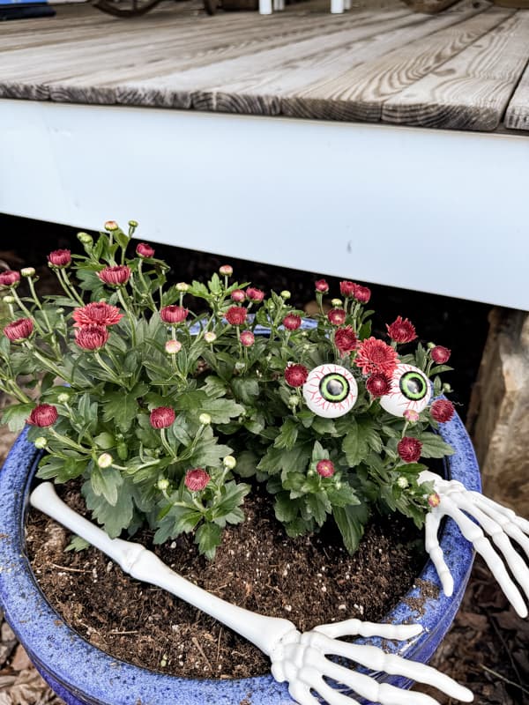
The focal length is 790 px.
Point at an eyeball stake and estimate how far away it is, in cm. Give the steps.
Position in the image: (330, 390)
Edge pixels: (308, 376), (353, 405)
Span in the image = √((353 - 308)² + (405 - 376)²) = 54 px
True span ≈ 4.1 cm
Distance from the camera = focal length × true span / span in the image = 790 × 4.1 / 54 = 60.0 cm
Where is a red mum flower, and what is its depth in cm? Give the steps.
Position in the image: (96, 315)
Edge pixels: (71, 316), (122, 314)
Span in the image = √((122 - 71)² + (316 - 314)²) = 51 px
True span ≈ 3.6 cm
Distance from the camera = focal length × true span / span in the image = 790 × 3.6 / 51 = 55.8 cm
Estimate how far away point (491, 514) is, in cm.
62.7
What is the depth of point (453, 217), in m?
0.76
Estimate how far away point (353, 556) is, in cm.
68.9
